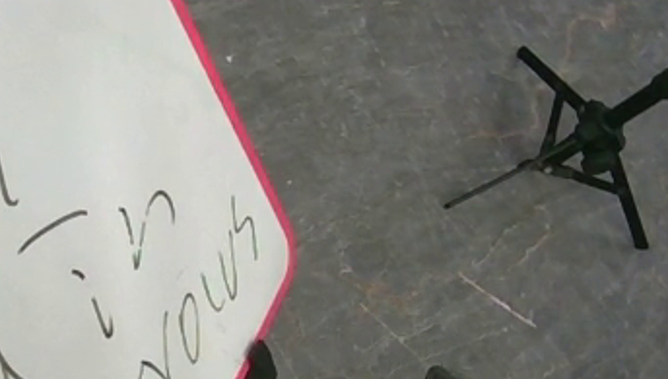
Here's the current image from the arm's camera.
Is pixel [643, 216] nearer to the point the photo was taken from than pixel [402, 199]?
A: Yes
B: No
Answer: B
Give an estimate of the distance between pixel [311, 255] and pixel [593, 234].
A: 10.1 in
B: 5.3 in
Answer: A
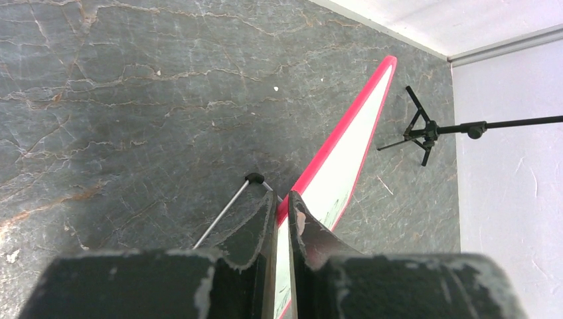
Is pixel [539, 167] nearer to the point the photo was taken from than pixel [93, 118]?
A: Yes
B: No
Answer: B
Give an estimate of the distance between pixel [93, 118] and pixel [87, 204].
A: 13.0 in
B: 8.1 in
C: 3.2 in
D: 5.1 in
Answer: C
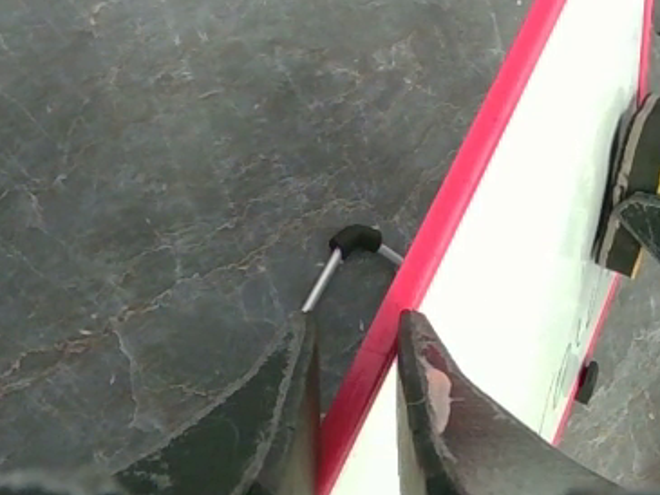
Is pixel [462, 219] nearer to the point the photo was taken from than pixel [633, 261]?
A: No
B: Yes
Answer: B
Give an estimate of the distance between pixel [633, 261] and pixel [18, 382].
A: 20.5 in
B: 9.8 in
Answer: B
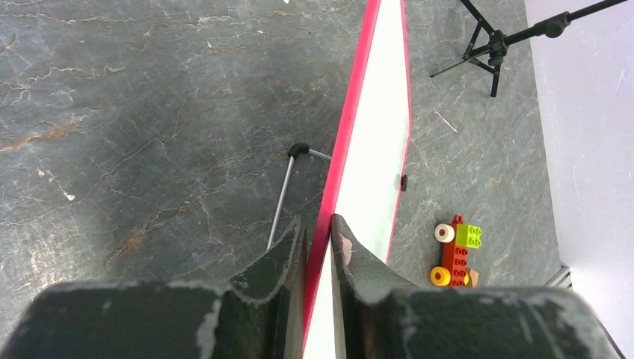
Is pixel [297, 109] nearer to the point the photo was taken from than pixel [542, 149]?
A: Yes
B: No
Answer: A
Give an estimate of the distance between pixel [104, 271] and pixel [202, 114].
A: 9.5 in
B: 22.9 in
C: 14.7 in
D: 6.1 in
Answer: D
